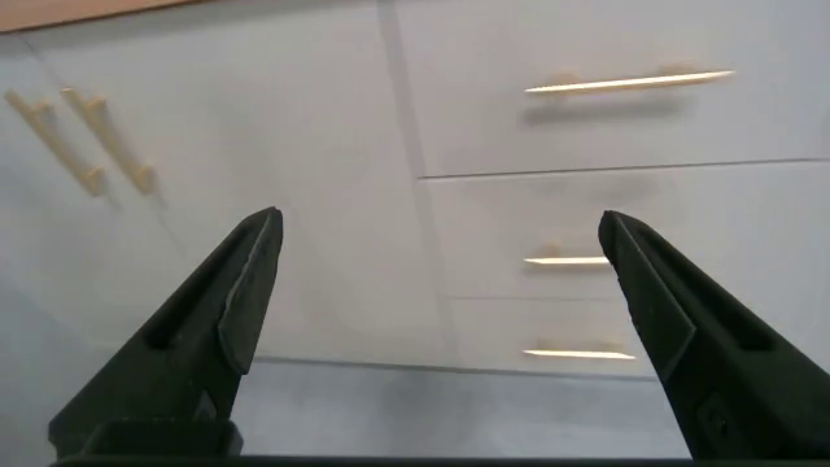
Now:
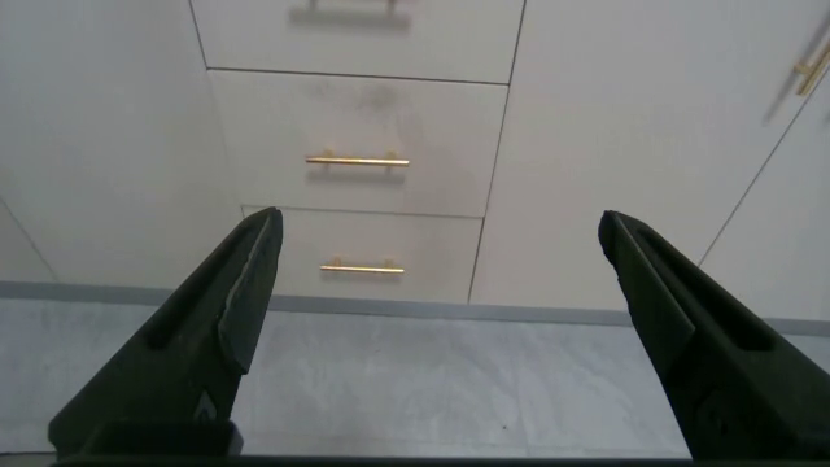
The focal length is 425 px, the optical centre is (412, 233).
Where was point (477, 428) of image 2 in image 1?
out of view
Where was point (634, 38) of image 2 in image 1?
out of view
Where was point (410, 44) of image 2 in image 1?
[679, 130]
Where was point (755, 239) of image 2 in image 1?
out of view
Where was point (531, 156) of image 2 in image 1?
[828, 230]
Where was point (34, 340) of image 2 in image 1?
[254, 417]
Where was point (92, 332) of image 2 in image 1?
[300, 410]
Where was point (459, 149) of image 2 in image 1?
[722, 231]
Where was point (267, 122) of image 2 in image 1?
[487, 225]
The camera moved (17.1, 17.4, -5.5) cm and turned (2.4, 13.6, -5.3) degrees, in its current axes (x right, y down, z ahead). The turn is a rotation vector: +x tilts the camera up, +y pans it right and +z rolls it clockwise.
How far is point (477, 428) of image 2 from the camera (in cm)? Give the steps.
Match in image 1: out of view, so can't triangulate
Depth by eye ≈ 73.3 cm
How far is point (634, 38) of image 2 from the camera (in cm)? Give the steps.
Match in image 1: out of view, so can't triangulate
Depth by eye ≈ 52.4 cm
